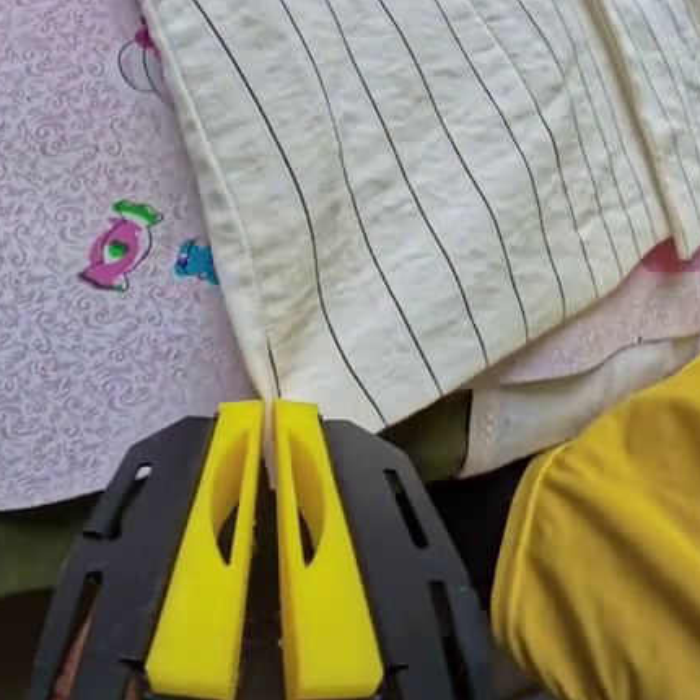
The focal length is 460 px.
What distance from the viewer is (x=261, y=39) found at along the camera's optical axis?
148 mm

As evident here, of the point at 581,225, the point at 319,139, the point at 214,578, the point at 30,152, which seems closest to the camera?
the point at 214,578

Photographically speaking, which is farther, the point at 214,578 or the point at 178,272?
the point at 178,272

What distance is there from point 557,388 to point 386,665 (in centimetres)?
20.6

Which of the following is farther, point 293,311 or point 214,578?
point 293,311

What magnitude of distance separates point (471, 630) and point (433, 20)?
0.676 feet

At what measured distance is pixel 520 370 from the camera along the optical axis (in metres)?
0.218

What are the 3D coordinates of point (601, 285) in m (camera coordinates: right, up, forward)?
(0.130, 0.035, 0.222)

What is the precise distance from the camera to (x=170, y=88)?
13.7cm

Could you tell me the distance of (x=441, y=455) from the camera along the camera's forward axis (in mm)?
216

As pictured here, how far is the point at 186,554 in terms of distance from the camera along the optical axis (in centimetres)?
7.1

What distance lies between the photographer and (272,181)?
0.505 feet

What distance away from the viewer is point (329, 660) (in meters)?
0.059

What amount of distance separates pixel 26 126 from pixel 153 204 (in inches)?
2.11

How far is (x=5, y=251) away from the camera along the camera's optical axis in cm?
12.3

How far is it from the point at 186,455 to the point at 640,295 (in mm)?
271

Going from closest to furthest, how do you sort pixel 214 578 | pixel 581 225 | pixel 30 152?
1. pixel 214 578
2. pixel 30 152
3. pixel 581 225

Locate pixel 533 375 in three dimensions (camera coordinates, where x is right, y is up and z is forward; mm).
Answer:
(90, -10, 220)

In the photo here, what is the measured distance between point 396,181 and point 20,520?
196mm

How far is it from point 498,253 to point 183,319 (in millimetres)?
130

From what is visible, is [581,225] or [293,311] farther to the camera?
[581,225]

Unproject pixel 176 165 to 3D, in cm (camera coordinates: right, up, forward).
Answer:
(-5.7, 6.6, 14.7)

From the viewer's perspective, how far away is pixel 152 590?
0.062 m
